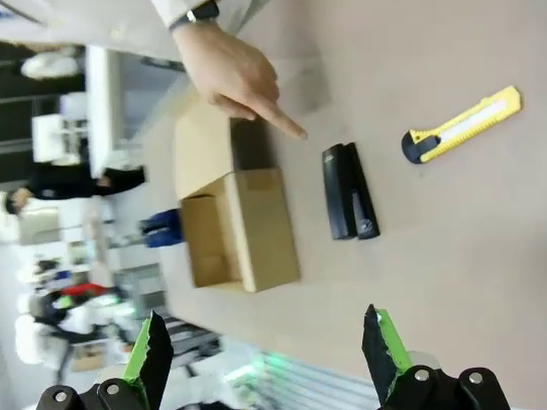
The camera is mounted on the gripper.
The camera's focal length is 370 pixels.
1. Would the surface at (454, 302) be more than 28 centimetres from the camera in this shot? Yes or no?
yes
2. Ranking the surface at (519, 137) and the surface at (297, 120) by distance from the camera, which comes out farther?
the surface at (297, 120)
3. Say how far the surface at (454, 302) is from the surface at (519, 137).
around 18.4 centimetres
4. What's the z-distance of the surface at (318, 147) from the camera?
around 50.3 centimetres
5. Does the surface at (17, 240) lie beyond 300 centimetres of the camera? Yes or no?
yes
